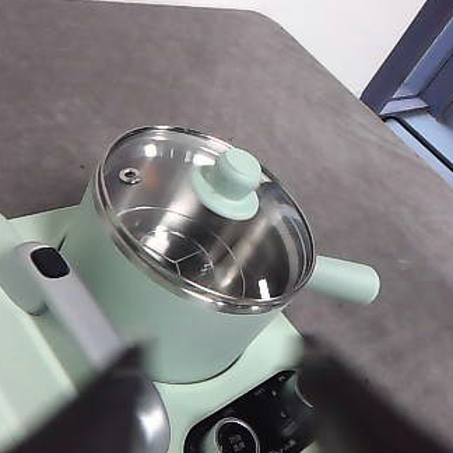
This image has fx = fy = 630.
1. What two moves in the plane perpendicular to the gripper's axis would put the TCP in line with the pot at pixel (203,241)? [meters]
Go 0.015 meters to the left and 0.098 meters down.
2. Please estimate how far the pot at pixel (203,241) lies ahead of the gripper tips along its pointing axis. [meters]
Something like 0.275 meters.
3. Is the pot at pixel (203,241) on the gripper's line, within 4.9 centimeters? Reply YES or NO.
NO
